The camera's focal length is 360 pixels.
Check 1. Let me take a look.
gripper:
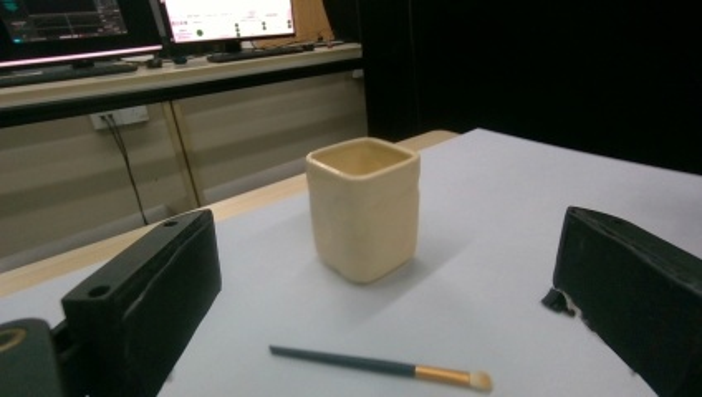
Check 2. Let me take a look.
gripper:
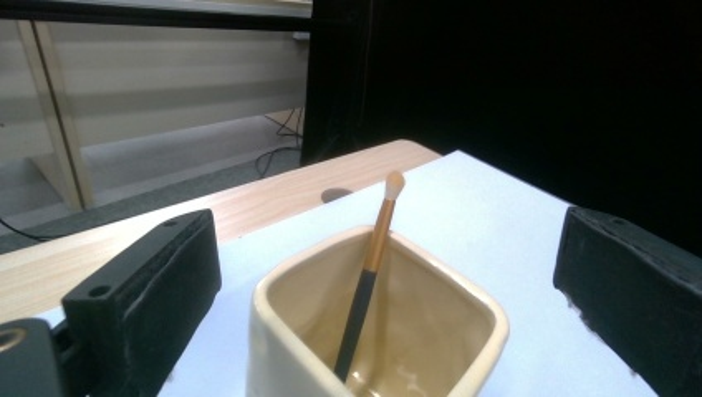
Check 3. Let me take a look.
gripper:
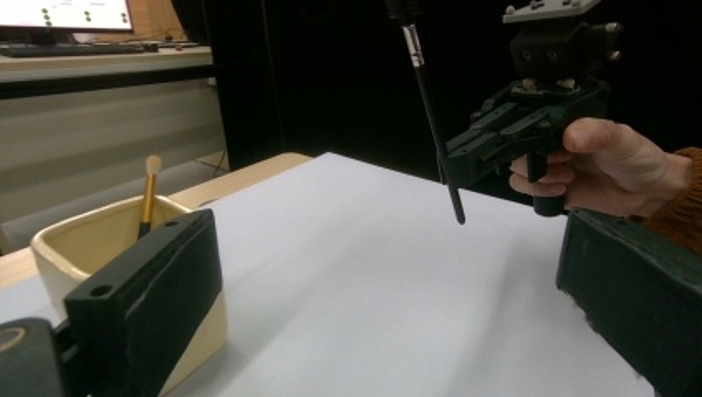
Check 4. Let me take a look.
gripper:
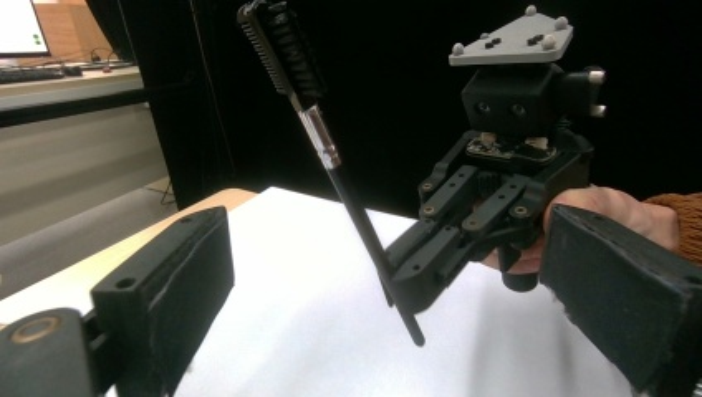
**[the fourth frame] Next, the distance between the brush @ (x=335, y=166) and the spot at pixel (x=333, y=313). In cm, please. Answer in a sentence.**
A string stretched from the brush @ (x=335, y=166) to the spot at pixel (x=333, y=313) would measure 27 cm.

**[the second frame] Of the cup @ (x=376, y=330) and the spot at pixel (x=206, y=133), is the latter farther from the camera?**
yes

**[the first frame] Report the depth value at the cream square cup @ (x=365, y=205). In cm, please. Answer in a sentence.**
The distance from the camera to the cream square cup @ (x=365, y=205) is 28 cm.

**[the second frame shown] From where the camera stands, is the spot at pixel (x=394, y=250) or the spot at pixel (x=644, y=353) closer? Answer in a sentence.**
Of the spot at pixel (x=394, y=250) and the spot at pixel (x=644, y=353), the shallower in depth is the spot at pixel (x=644, y=353).

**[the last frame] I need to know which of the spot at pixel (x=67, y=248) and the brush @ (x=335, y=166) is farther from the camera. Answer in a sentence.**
Of the two, the spot at pixel (x=67, y=248) and the brush @ (x=335, y=166), the farther is the spot at pixel (x=67, y=248).

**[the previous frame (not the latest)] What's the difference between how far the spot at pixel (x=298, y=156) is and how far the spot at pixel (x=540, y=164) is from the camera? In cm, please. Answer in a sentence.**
The depth of the spot at pixel (x=298, y=156) exceeds that of the spot at pixel (x=540, y=164) by 47 cm.

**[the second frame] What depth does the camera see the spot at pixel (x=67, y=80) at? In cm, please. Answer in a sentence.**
Looking through the camera, the spot at pixel (x=67, y=80) is about 104 cm away.

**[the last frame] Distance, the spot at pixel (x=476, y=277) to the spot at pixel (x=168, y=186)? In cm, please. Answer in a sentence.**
As the crow flies, the spot at pixel (x=476, y=277) to the spot at pixel (x=168, y=186) is 189 cm.

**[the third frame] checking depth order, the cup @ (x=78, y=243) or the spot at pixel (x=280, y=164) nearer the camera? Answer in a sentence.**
The cup @ (x=78, y=243) and the spot at pixel (x=280, y=164) differ in depth, and the closer of them is the cup @ (x=78, y=243).

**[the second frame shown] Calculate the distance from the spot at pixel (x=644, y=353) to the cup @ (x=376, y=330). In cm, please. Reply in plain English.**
Straight-line distance, the spot at pixel (x=644, y=353) to the cup @ (x=376, y=330): 14 cm.

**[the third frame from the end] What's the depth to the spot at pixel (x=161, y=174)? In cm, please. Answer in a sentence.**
Measured from the camera, the spot at pixel (x=161, y=174) is 149 cm away.

